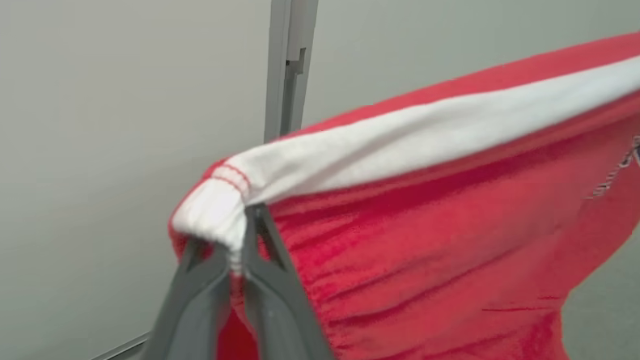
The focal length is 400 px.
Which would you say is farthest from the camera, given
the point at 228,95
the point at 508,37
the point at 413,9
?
the point at 508,37

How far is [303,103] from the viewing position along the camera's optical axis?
1.786 feet

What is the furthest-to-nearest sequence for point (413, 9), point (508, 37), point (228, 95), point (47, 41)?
point (508, 37), point (413, 9), point (228, 95), point (47, 41)

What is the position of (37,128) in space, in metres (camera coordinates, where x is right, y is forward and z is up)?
(-0.264, 0.333, 0.047)

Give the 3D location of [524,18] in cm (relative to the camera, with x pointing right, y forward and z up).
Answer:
(34.4, 73.2, 27.6)

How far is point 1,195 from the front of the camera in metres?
0.346

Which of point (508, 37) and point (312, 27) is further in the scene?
point (508, 37)

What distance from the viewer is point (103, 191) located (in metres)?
0.418

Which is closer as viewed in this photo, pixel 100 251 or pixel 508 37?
pixel 100 251

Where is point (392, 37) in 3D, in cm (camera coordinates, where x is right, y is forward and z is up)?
(9.9, 56.9, 19.7)

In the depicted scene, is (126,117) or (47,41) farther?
(126,117)

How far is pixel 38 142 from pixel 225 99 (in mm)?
204

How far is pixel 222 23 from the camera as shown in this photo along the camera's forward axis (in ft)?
1.294

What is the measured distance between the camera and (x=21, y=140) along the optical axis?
1.079 feet

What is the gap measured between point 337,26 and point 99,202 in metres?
0.357

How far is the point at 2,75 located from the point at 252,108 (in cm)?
27.0

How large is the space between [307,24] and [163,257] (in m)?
0.364

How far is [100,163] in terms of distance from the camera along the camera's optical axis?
0.396 metres

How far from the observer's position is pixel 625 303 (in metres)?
0.493

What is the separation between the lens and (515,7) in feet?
2.285

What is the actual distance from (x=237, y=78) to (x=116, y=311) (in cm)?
37.9

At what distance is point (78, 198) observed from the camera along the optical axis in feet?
1.321
